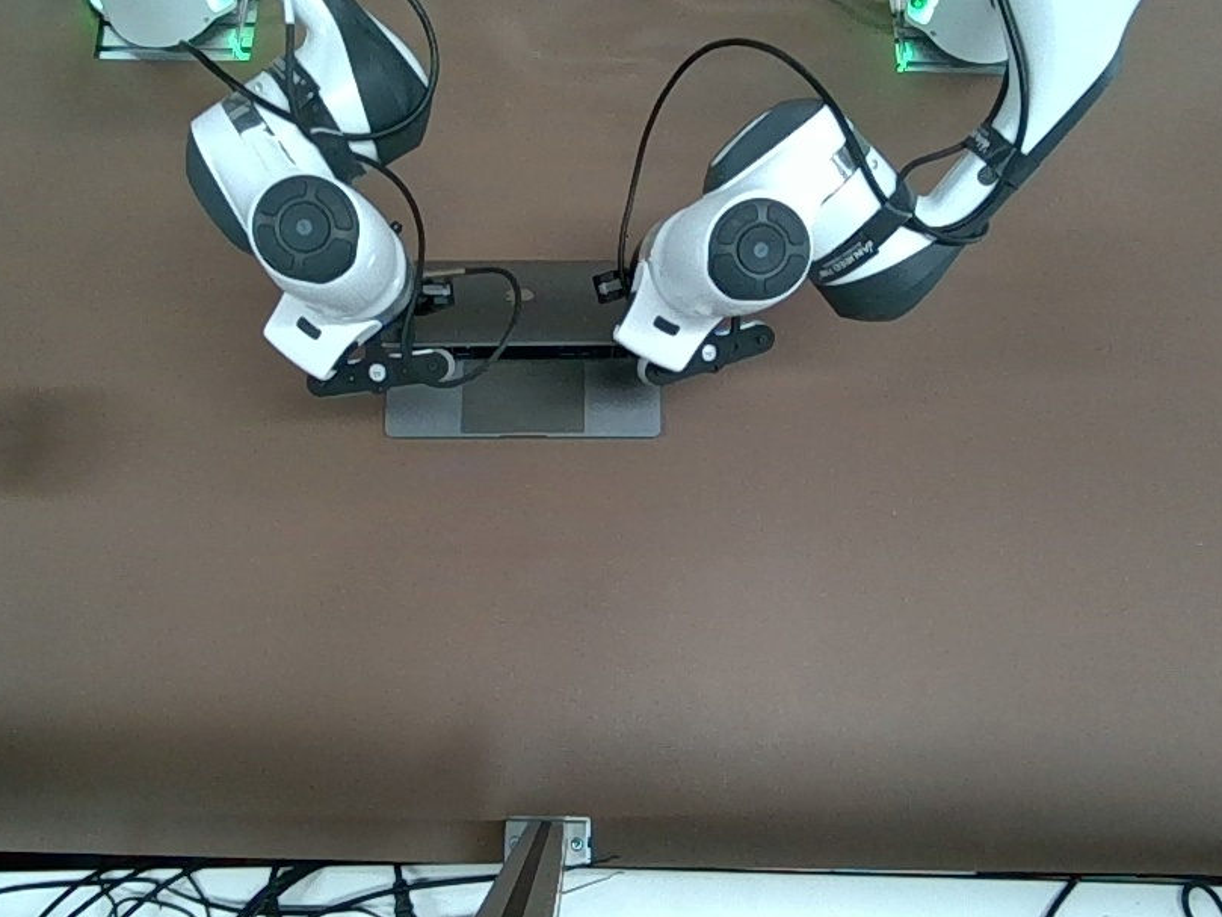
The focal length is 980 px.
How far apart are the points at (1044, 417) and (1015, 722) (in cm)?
33.4
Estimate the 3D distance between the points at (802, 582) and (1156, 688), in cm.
37.0
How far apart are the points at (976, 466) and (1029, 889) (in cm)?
42.1
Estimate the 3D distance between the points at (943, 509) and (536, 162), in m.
0.620
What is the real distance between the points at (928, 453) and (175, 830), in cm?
87.0
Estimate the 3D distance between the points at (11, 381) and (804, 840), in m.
0.984
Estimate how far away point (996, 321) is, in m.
1.138
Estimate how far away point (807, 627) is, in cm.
102.7
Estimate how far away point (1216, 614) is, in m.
1.031
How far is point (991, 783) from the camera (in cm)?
97.9
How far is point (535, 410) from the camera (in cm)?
109.6
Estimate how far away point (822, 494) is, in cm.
107.3
